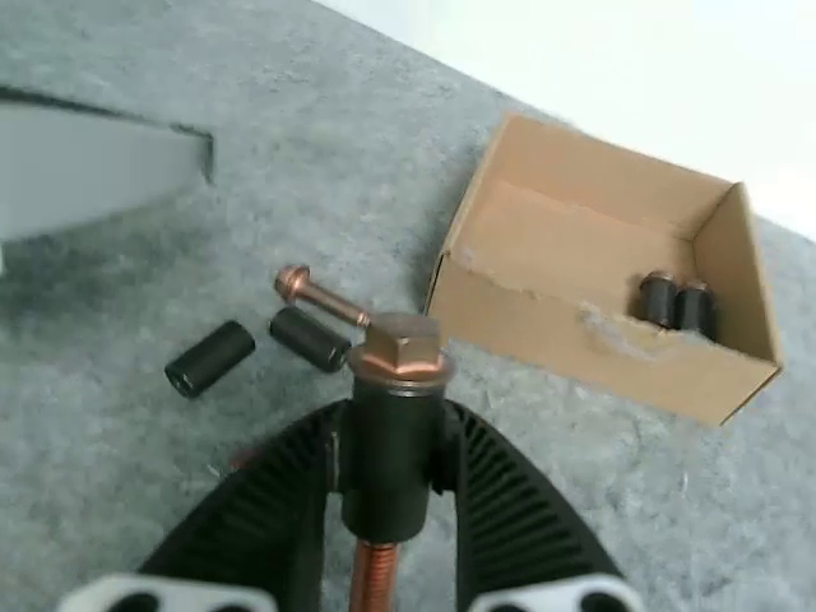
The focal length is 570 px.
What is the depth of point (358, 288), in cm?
29.5
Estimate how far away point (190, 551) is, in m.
0.080
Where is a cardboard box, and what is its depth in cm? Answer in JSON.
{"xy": [568, 216], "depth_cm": 37.2}
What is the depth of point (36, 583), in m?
0.180
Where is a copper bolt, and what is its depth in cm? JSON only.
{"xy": [375, 560], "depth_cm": 11.8}
